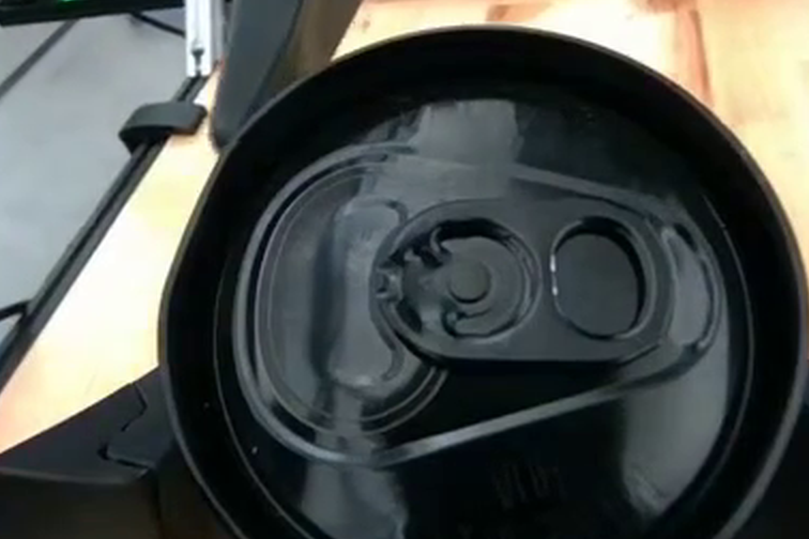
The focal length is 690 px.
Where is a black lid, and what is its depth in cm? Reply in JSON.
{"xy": [480, 358], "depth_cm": 5.5}
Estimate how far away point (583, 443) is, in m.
0.056
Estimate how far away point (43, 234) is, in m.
1.805
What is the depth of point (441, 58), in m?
0.068
